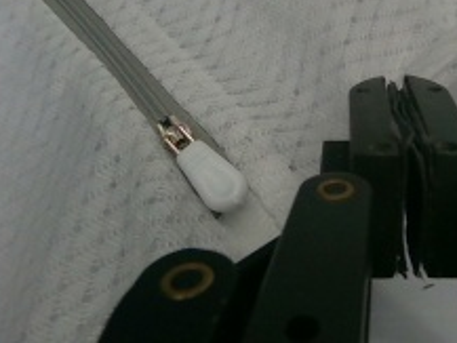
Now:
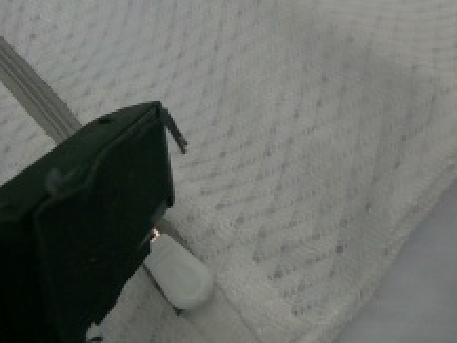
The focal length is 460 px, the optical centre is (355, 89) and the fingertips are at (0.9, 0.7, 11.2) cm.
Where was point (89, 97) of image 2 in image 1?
[125, 12]
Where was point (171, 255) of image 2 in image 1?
[206, 160]
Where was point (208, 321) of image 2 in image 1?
[243, 225]
